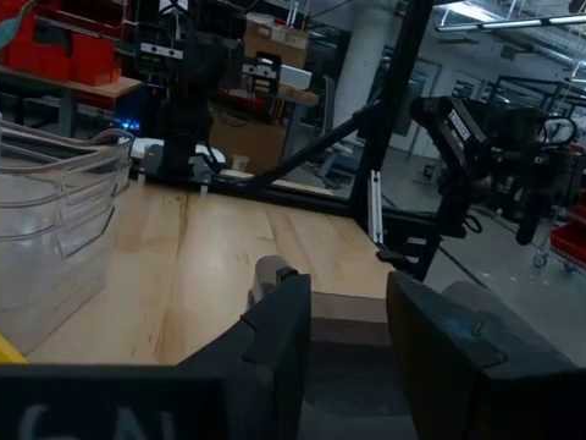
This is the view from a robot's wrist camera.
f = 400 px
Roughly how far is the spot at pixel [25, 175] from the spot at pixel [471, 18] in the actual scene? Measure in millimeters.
5926
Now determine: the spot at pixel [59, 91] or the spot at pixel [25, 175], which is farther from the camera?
spot at pixel [59, 91]
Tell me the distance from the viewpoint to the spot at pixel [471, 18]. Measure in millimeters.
4973
